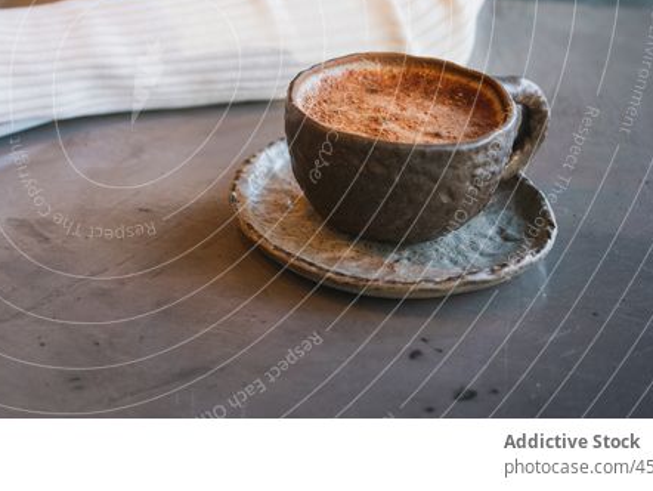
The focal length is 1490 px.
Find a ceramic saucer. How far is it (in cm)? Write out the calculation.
Location: (383, 262)
Edge pixels: (238, 221), (542, 256)
Apparent size = √((542 - 238)² + (256 - 221)²) = 306 px
Real size ≈ 14.8 cm
Distance = focal length · real size / apparent size = 1490 · 14.8 / 306 = 72.1 cm
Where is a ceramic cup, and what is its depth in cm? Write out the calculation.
Location: (409, 169)
Edge pixels: (294, 175), (542, 136)
Apparent size = √((542 - 294)² + (175 - 136)²) = 251 px
Real size ≈ 11.8 cm
Distance = focal length · real size / apparent size = 1490 · 11.8 / 251 = 70.0 cm
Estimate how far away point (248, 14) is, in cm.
90.1
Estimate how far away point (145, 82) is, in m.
0.88
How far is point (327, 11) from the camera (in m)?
0.90
